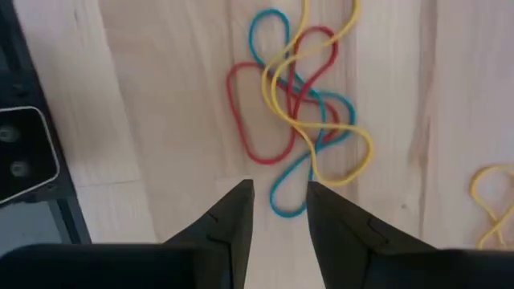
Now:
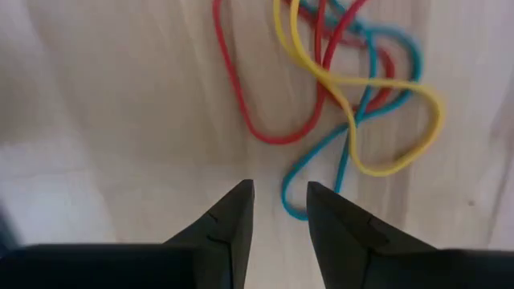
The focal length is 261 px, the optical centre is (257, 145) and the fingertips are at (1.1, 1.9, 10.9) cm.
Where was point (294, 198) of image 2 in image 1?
[279, 201]
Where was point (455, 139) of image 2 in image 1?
[385, 162]
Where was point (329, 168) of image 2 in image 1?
[301, 181]
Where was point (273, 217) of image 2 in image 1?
[265, 216]
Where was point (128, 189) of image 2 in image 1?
[168, 196]
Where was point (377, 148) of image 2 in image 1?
[331, 167]
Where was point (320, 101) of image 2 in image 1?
[292, 137]
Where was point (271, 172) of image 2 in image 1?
[262, 183]
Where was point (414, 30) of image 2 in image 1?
[348, 95]
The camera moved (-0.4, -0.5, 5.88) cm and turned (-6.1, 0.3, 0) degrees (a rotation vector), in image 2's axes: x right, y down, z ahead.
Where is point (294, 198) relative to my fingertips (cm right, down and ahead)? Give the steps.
In image 1: (279, 201)
Lens distortion: small
With the camera's turn undone = (279, 201) rotated by (6.1, -0.3, 0) degrees = (277, 172)
Disparity in y = 172 − 198 = -26 px
Pixels from centre = 172 − 145 = 27 px
Depth = (focal length × move down − pixels from centre × move ahead) ÷ disparity = (261 × (-0.5) − 27 × 5.88) ÷ (-26) = (-130.5 − 158.76) ÷ (-26) = -289.26 ÷ (-26) = 11.1 cm
Right of the camera = (x − centre x) × depth ÷ focal length = (294 − 257) × 11.1 ÷ 261 = 1.6 cm
Down from the camera = (y − centre y) × depth ÷ focal length = (198 − 145) × 11.1 ÷ 261 = 2.3 cm
From the fingertips = (right, down, depth) − fingertips = (1.6, 2.3, 11.1) − (1.1, 1.9, 10.9) = (0.5, 0.4, 0.2) cm
Would the fingertips close on that exact spot? yes
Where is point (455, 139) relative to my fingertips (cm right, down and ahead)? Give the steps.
In image 1: (385, 162)
Lens distortion: small
With the camera's turn undone = (385, 162) rotated by (6.1, -0.3, 0) degrees = (383, 134)
Disparity in x = 383 − 455 = -72 px
Pixels from centre = 383 − 257 = 126 px
Depth = (focal length × move right − pixels from centre × move ahead) ÷ disparity = (261 × (-0.4) − 126 × 5.88) ÷ (-72) = (-104.4 − 740.88) ÷ (-72) = -845.28 ÷ (-72) = 11.7 cm
Right of the camera = (x − centre x) × depth ÷ focal length = (455 − 257) × 11.7 ÷ 261 = 8.9 cm
Down from the camera = (y − centre y) × depth ÷ focal length = (139 − 145) × 11.7 ÷ 261 = -0.3 cm
From the fingertips = (right, down, depth) − fingertips = (8.9, -0.3, 11.7) − (1.1, 1.9, 10.9) = (7.8, -2.2, 0.8) cm
Would the fingertips close on that exact spot? no
